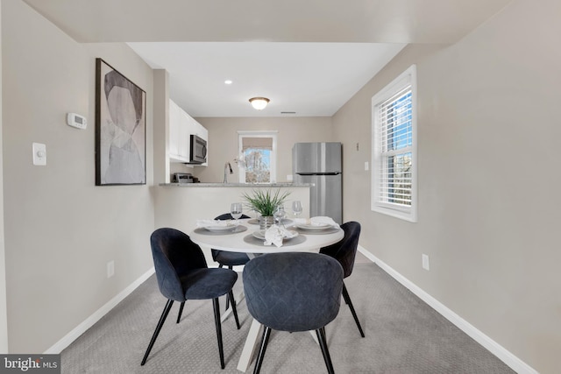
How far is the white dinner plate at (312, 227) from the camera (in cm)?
176.5
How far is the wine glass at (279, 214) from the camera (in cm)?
173.9
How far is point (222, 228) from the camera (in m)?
1.686
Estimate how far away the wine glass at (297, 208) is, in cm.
189.6
